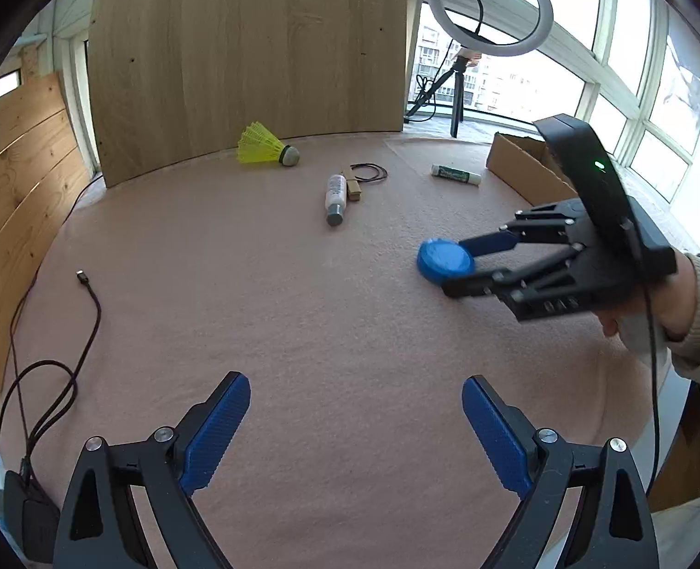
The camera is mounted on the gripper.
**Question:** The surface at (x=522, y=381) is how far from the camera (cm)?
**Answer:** 16.5 centimeters

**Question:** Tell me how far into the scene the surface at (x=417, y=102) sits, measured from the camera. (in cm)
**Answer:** 52.7 centimeters

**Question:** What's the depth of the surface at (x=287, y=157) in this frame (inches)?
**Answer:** 13.0 inches

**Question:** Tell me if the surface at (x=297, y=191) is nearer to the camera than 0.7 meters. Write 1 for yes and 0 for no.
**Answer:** 1

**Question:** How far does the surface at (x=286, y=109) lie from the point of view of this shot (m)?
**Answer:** 0.390 meters

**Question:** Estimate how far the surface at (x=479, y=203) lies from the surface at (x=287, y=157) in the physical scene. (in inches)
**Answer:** 9.8 inches

